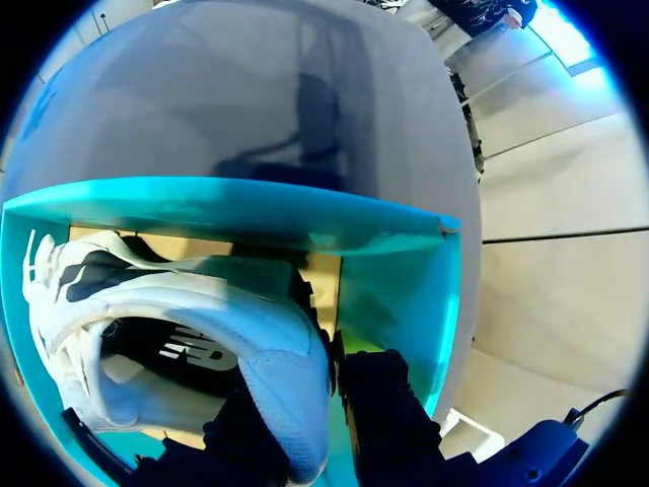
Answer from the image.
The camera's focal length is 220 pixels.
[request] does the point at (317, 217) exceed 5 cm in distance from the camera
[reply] yes
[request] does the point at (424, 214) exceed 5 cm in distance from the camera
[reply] yes
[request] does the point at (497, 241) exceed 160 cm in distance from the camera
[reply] no
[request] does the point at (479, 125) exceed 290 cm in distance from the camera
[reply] no
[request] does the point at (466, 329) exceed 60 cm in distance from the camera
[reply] no
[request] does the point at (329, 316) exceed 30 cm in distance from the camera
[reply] no
